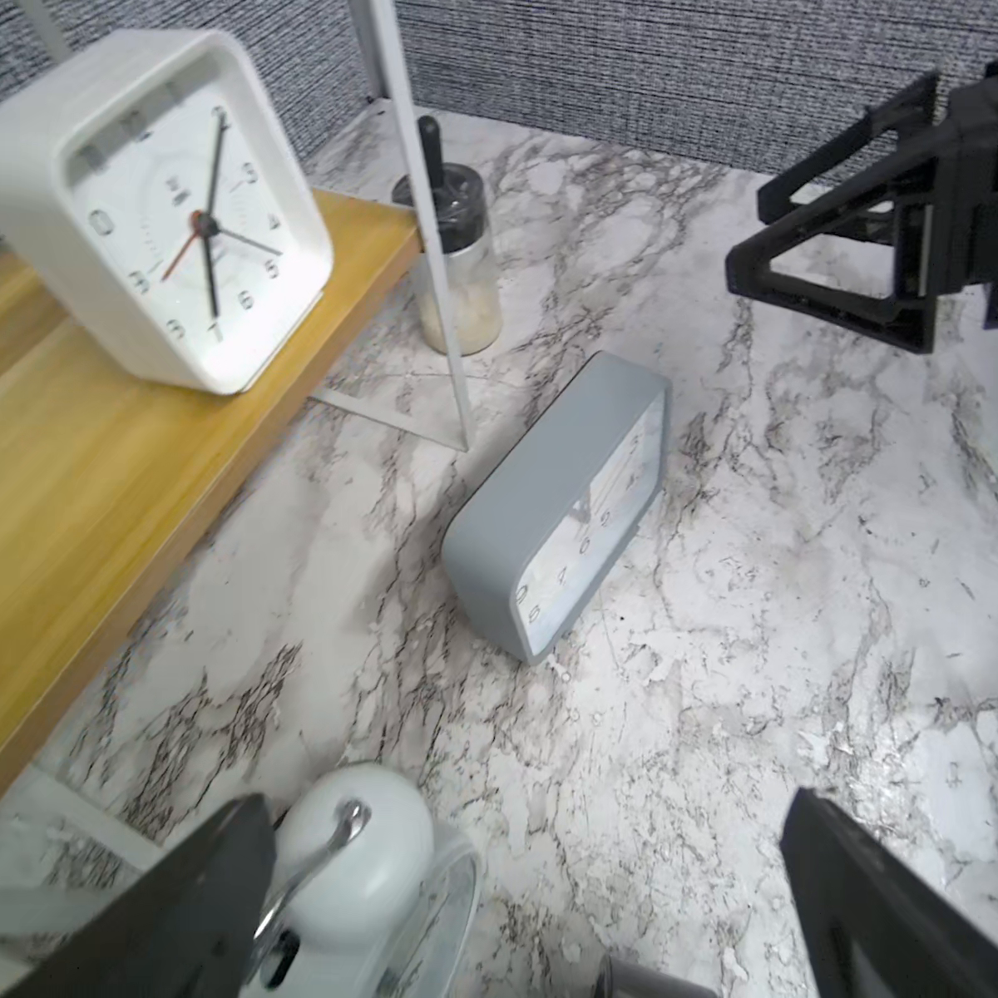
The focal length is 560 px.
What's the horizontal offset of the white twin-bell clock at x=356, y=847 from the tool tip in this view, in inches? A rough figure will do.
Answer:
Left: 2 in
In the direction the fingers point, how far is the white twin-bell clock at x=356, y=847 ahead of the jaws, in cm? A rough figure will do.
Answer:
4 cm
